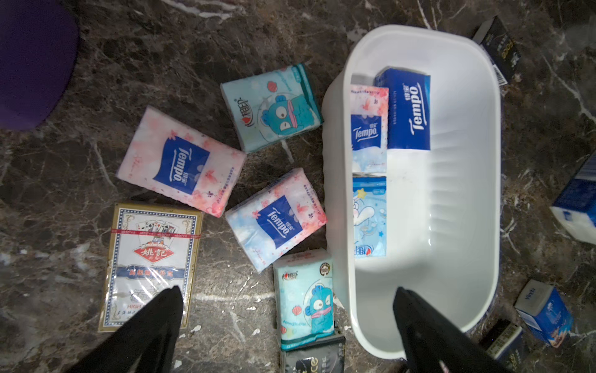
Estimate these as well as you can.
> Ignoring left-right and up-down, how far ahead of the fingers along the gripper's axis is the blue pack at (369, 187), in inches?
About 4.2 in.
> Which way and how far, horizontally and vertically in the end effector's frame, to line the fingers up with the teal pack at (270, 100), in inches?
Left 0.7 in / up 2.6 in.
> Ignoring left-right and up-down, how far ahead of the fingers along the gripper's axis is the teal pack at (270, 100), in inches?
About 4.5 in.
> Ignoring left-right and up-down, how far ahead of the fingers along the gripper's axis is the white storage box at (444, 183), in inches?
About 5.9 in.
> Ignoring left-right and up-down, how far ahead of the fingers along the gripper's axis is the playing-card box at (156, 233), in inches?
About 2.4 in.
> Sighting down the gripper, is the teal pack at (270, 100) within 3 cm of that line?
No.
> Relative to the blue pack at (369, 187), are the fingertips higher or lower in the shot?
Lower.
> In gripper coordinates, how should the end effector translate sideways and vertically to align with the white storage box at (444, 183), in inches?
Right 6.8 in / down 0.9 in.
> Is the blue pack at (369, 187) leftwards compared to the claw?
No.
